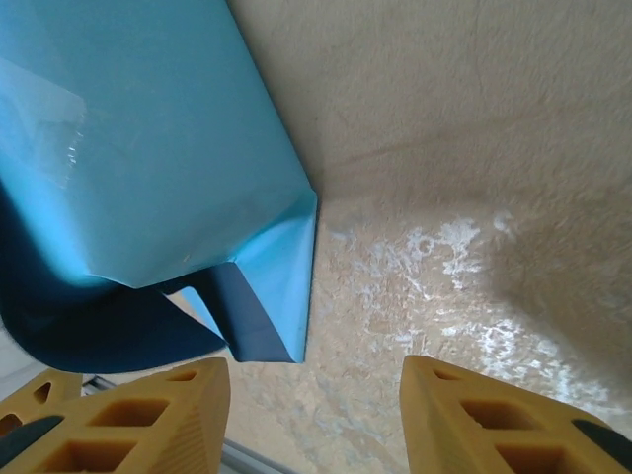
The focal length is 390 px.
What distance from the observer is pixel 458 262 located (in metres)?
0.10

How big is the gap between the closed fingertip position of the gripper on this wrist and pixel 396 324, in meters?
0.04

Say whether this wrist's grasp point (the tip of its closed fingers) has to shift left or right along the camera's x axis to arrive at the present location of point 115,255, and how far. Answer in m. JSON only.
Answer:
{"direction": "left", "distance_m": 0.045}

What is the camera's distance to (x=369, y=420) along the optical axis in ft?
0.50

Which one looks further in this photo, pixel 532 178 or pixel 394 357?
pixel 394 357

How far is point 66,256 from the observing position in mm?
85

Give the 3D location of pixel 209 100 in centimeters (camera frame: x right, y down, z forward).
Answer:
(-2.8, -3.6, 10.5)

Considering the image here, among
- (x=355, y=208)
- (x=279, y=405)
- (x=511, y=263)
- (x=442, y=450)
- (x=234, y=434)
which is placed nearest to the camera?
(x=442, y=450)

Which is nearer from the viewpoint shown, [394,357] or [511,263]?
[511,263]

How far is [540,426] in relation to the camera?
63 millimetres

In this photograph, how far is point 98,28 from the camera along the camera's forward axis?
8.8 centimetres

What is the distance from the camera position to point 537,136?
0.08m

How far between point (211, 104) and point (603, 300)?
0.345ft

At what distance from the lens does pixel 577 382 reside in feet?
0.31

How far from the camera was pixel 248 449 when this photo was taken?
9.88 inches

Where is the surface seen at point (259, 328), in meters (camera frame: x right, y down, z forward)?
(-0.025, 0.044, 0.182)

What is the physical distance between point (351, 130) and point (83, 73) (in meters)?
0.07

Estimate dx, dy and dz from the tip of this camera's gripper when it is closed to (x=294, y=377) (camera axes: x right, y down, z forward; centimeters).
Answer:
(-0.9, 3.3, 8.7)

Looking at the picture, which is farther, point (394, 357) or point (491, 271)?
point (394, 357)

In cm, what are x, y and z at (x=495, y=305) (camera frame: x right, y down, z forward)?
(4.7, 1.8, 10.1)

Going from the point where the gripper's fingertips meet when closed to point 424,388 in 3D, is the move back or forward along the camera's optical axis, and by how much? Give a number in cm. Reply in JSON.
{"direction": "back", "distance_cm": 1.7}

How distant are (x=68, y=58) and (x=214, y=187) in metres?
0.04

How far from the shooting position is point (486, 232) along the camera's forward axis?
0.314 ft

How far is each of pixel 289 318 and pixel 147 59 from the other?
0.11m

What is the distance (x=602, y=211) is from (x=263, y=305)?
0.13 metres

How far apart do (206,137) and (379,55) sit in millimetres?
49

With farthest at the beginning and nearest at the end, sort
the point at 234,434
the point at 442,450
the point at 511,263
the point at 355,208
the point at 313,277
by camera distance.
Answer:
the point at 234,434 > the point at 313,277 > the point at 355,208 > the point at 511,263 > the point at 442,450
